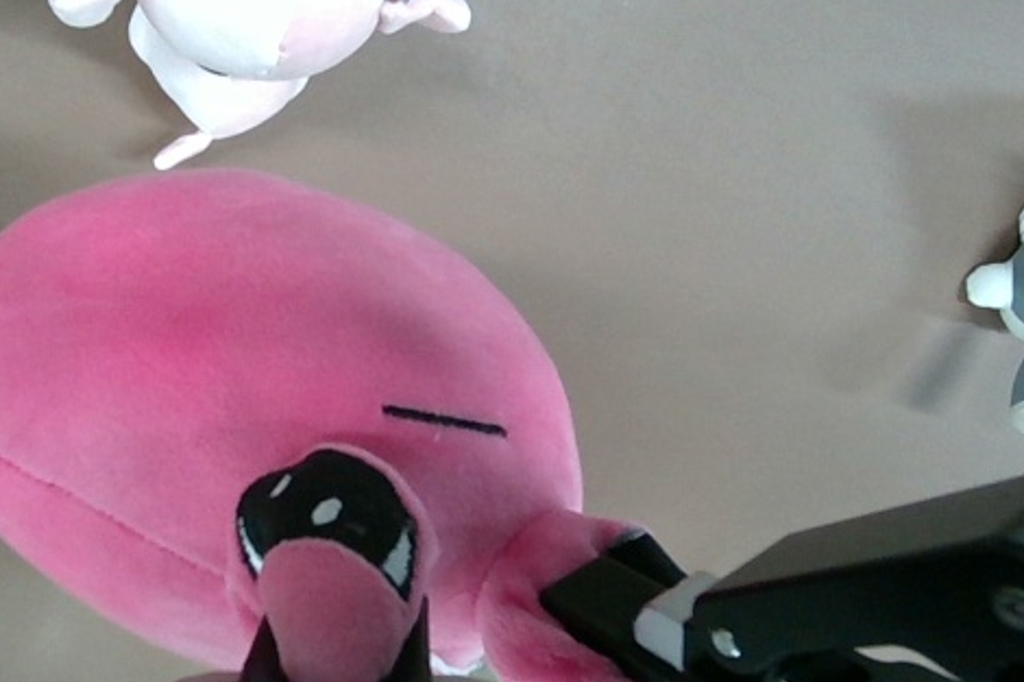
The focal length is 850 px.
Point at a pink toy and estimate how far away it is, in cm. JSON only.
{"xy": [234, 399], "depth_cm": 19.3}
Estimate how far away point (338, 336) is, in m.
0.202
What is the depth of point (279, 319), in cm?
20.2
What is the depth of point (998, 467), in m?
0.875
